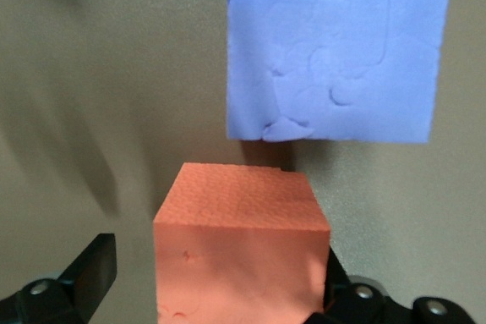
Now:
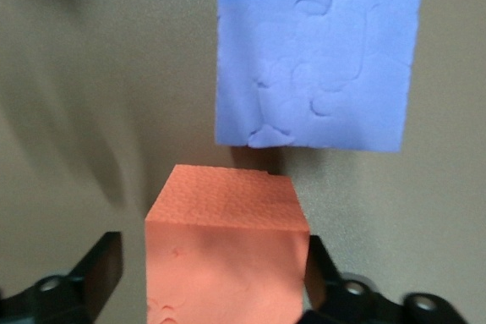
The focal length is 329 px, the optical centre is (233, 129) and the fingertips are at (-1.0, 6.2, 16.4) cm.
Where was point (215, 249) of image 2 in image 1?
[228, 251]
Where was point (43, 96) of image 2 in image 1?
[42, 95]
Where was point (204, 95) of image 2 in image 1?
[213, 89]
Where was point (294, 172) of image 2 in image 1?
[308, 169]
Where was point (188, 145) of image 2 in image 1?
[197, 142]
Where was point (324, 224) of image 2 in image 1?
[341, 222]
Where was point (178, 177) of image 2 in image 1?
[187, 175]
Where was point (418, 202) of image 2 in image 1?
[441, 197]
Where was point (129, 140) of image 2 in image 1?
[134, 138]
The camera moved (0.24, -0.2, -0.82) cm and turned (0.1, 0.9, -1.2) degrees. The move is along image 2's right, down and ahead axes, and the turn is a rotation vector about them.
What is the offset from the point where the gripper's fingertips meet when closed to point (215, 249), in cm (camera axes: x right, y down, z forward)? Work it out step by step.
Same point in image 1: (228, 251)
Lens distortion: small
With the camera's turn undone = (228, 251) rotated by (-0.1, -0.9, 1.2) degrees = (220, 252)
Parallax in x = 220 - 215 = 5 px, too small to triangulate
Depth ≈ 11.7 cm
Right of the camera = (x - centre x) × depth / focal length = (215 - 233) × 11.7 / 329 = -0.6 cm
Down from the camera = (y - centre y) × depth / focal length = (249 - 129) × 11.7 / 329 = 4.3 cm
Offset = (right, down, depth) - fingertips = (-0.6, 4.3, 11.7) - (-1.0, 6.2, 16.4) = (0.4, -1.9, -4.7) cm
Would closing now pinch that exact spot? no
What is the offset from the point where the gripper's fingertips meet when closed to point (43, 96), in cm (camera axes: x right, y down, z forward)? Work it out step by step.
Same point in image 1: (42, 95)
Lens distortion: small
With the camera's turn undone = (42, 95) rotated by (-0.1, -0.9, 1.2) degrees = (36, 91)
Parallax in x = 36 - 43 = -7 px, too small to triangulate
Depth ≈ 16.5 cm
Right of the camera = (x - centre x) × depth / focal length = (43 - 233) × 16.5 / 329 = -9.5 cm
Down from the camera = (y - centre y) × depth / focal length = (96 - 129) × 16.5 / 329 = -1.7 cm
Offset = (right, down, depth) - fingertips = (-9.5, -1.7, 16.5) - (-1.0, 6.2, 16.4) = (-8.5, -7.9, 0.1) cm
Would closing now pinch that exact spot? no
